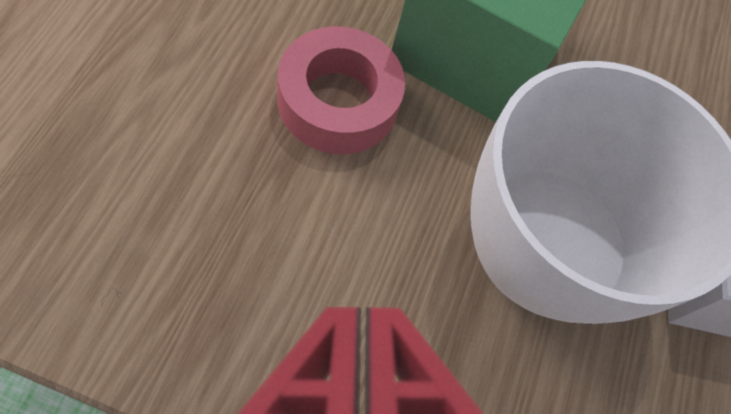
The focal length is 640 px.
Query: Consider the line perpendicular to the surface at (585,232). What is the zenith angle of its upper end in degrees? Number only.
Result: 0
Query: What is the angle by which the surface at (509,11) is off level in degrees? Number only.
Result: 0
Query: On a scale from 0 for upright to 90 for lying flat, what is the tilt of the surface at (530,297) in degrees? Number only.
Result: 10
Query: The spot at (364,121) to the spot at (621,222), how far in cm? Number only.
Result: 12
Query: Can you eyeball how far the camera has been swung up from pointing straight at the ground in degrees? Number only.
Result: 26
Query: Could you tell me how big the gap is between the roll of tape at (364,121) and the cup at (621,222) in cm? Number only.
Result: 5
